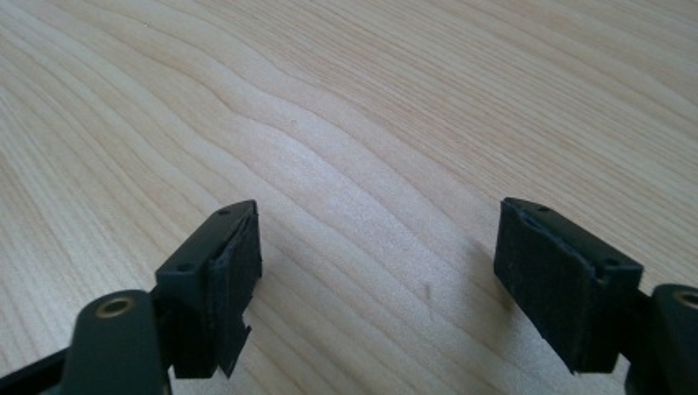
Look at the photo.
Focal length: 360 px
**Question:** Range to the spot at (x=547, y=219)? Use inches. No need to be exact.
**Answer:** 3 inches

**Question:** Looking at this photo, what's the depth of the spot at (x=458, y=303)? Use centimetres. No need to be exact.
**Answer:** 10 centimetres

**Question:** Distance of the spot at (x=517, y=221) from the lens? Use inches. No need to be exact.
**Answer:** 3 inches

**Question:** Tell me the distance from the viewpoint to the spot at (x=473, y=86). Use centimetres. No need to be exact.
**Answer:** 14 centimetres

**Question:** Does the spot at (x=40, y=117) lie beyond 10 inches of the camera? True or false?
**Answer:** False

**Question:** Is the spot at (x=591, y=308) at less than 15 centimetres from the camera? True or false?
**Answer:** True

